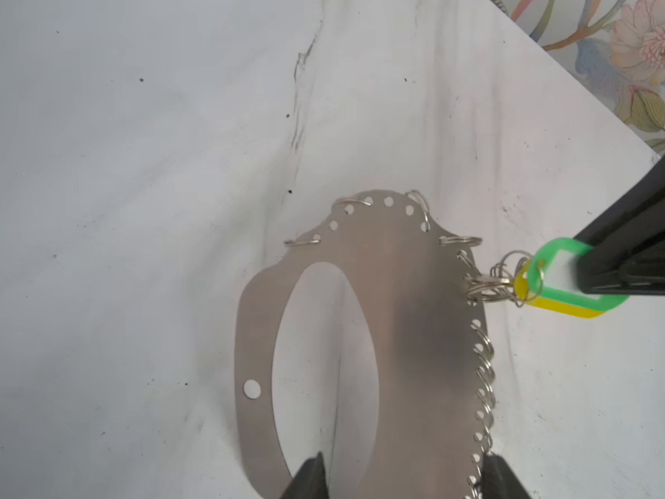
what depth is the spot at pixel (19, 298) at
Give it in centimetres.
21 centimeters
Measure how much further back the spot at pixel (211, 338) is relative to the spot at pixel (449, 292). Give it in centimetres.
6 centimeters
Say the depth of the spot at pixel (486, 28). Give it in centimetres.
43 centimeters
Work out how far the spot at pixel (240, 103) is from the camera's viewpoint. Give it in centimetres.
29 centimeters
Would the spot at pixel (500, 209) be farther from the viewpoint than the spot at pixel (457, 73)?
no
